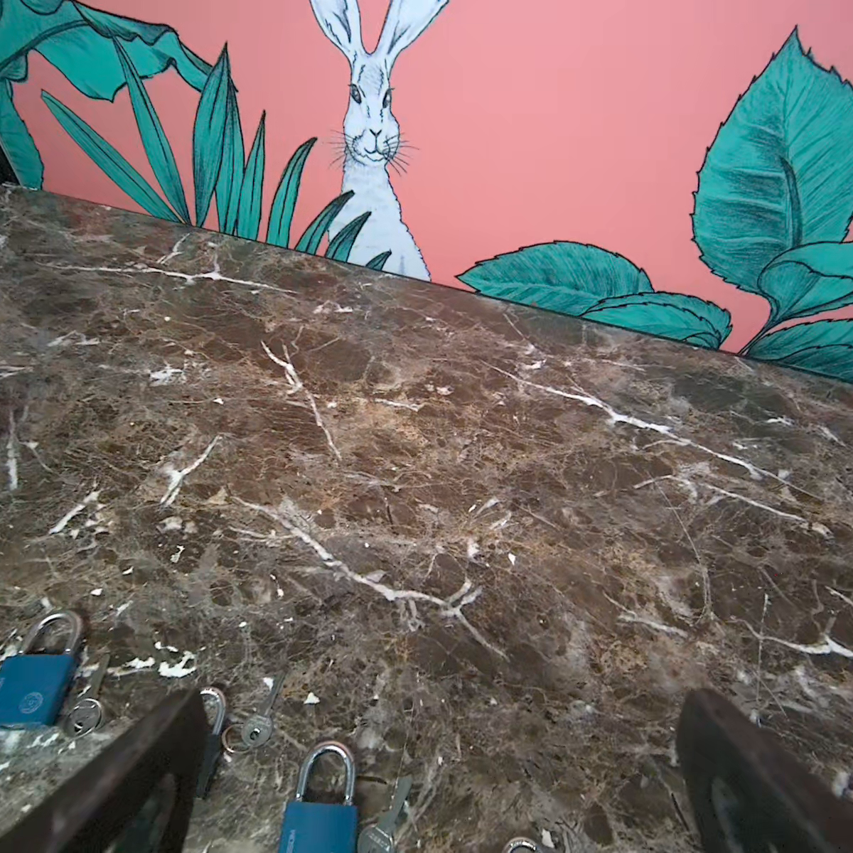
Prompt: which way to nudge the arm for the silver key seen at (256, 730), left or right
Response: left

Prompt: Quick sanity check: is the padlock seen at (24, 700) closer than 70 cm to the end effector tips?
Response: yes

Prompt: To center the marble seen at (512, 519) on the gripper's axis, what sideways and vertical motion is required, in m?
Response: right: 0.064; down: 0.138

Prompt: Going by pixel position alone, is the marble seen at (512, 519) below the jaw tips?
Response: no

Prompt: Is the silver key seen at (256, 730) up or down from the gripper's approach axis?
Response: down

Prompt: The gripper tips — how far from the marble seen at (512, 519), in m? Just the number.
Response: 0.297

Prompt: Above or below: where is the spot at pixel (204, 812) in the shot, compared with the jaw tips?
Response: below

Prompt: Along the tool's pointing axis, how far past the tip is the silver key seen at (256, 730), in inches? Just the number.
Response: 4.5

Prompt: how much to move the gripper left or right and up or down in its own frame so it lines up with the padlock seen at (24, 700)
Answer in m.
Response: left: 0.226; down: 0.149

